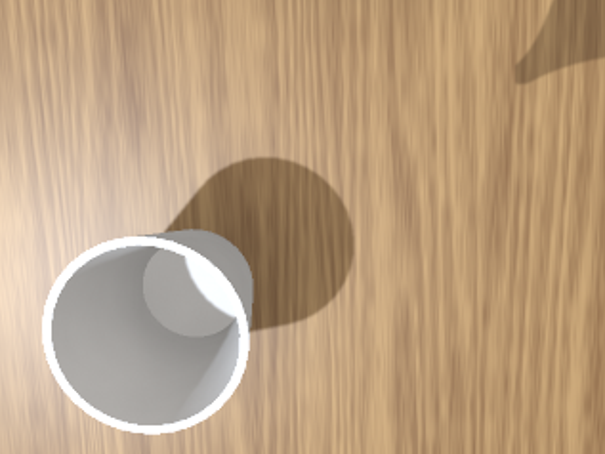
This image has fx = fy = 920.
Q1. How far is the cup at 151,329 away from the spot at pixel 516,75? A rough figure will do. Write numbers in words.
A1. Seven inches

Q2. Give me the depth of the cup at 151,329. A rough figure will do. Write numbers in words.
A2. Fifteen inches

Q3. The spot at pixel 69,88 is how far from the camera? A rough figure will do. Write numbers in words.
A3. Fifteen inches

